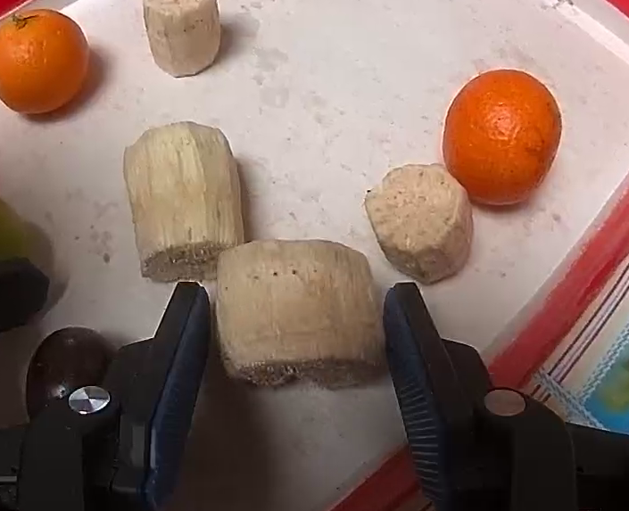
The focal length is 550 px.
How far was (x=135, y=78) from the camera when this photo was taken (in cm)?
16.4

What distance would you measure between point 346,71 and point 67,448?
138 millimetres

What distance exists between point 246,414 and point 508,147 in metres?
0.09

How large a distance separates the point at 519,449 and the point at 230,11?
167 mm

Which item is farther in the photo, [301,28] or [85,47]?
[301,28]

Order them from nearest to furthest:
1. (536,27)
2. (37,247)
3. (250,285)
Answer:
(250,285) < (37,247) < (536,27)

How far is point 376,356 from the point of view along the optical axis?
4.44 inches

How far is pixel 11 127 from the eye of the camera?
15.4cm

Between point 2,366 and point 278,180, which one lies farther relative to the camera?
point 278,180

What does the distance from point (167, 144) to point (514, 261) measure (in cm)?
9.5

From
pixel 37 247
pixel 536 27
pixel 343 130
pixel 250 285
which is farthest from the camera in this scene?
pixel 536 27

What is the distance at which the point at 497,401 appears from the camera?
0.08 m

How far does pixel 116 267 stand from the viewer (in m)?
0.14

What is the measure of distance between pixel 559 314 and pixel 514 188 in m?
0.04

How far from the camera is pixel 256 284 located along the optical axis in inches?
4.29

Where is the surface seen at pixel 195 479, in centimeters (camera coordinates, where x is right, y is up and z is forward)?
(-2.6, -5.2, 11.6)

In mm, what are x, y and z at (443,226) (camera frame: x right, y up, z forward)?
(29, 6, 120)

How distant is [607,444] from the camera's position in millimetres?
77

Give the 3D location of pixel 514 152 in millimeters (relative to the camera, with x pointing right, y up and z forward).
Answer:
(48, 23, 124)

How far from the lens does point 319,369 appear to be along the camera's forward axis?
0.369 ft

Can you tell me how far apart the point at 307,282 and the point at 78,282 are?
2.57 inches

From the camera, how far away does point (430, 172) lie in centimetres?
12.6
